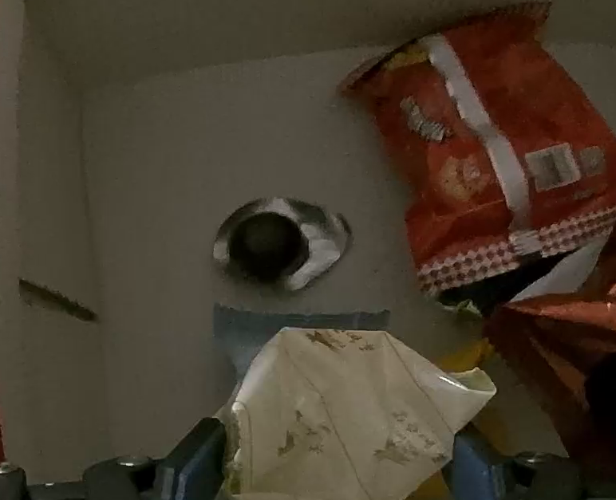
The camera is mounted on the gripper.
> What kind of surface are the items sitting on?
Plain pale surface with raised walls, like a bin
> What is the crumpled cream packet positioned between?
It's between the two gripper fingers at the bottom of the view.
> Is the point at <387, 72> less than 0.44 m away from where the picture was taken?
yes
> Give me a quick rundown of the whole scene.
Dim view into a pale, walled space with several snack-type packets, mostly on the right and at the bottom. A crumpled cream packet is at the gripper's fingers, and a shiny silver object with a dark round middle sits near the center. A red bag with a checkered edge is at the upper right.
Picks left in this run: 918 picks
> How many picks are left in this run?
There are 918 picks left in this run.
